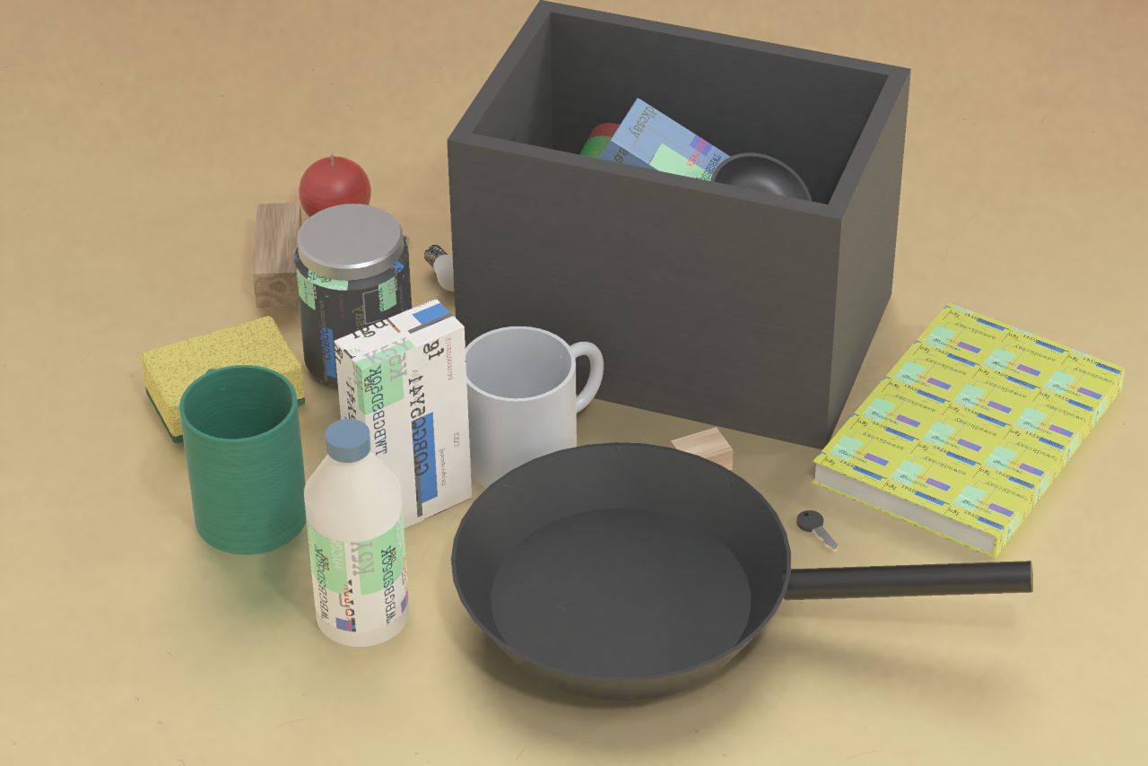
How far does the spot at (601, 617) lie from the point of view of this shot?
A) 1.92m
B) 2.70m
A
Give an estimate of the distance between the pan seen at (651, 569) and the key seen at (815, 527).
A) 0.07m
B) 0.49m
C) 0.13m
D) 0.25m
C
I'd like the distance from the camera to the key seen at (815, 527).
A) 1.19m
B) 0.71m
C) 1.99m
C
Find the distance between the book seen at (969, 429) and the camera.
A) 2.04m
B) 1.18m
C) 0.39m
D) 0.68m
A
From where this photo was taken, how far away is the pan seen at (651, 569)?
A) 5.52m
B) 1.96m
C) 3.29m
B
Camera distance of the spot at (610, 134)?
A) 2.13m
B) 12.88m
C) 7.07m
D) 3.89m
A
